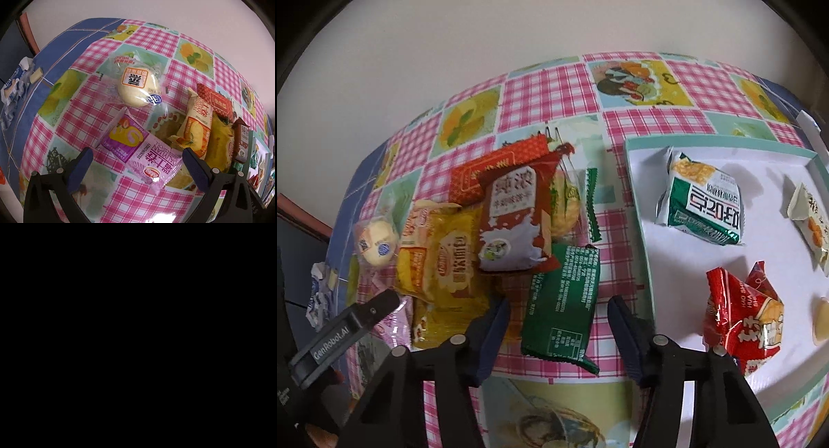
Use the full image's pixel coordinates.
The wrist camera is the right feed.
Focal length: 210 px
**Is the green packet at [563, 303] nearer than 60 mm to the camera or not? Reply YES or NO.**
NO.

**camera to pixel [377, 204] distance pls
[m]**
Around 0.265 m.

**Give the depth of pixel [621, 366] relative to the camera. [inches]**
Around 4.7 in.

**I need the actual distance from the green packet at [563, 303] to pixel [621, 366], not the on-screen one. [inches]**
Around 2.4 in.

